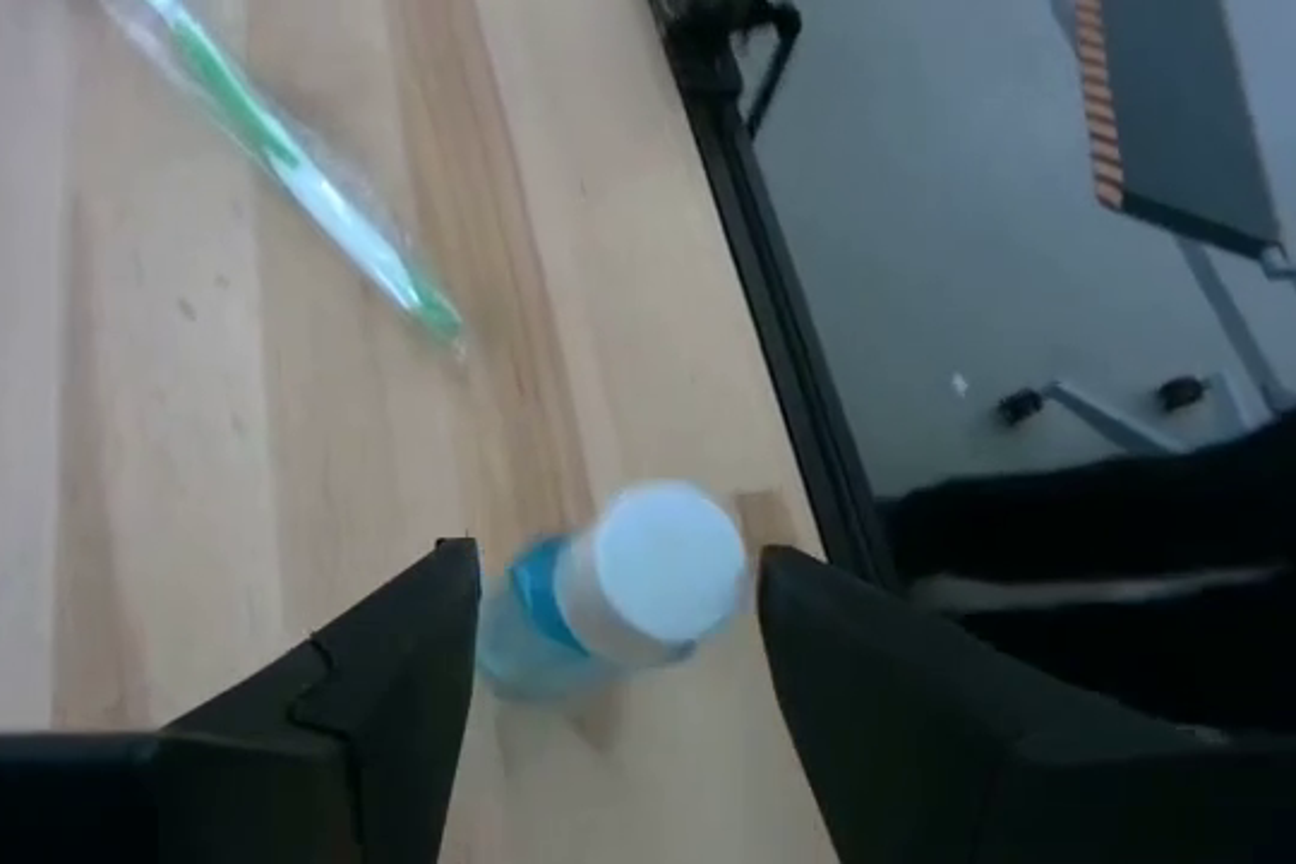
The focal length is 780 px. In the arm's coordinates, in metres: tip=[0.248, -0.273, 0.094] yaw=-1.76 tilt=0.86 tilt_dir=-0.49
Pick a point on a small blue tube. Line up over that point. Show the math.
Small blue tube: pixel (601, 598)
Going straight down, the gripper lands at: (621, 575)
Offset right in the picture ≈ -0.004 m
Offset up in the picture ≈ -0.004 m
Picture right, in the arm's axes = (cos(yaw), sin(yaw)) = (cos(-1.76), sin(-1.76)) = (-0.188, -0.982)
Picture up, in the arm's axes = (-sin(yaw), cos(yaw)) = (0.982, -0.188)
Move = offset right × picture right + offset up × picture up = -0.004 × (-0.188, -0.982) + (-0.004) × (0.982, -0.188) = (-0.003, 0.005) m
Target = tip + move = (0.248, -0.273) + (-0.003, 0.005) = (0.245, -0.268) m
Length of the move = √((-0.003)² + 0.005²) = 0.006 m
Lined up to begin with (within 0.02 m)? 0.006 < 0.02, so yes
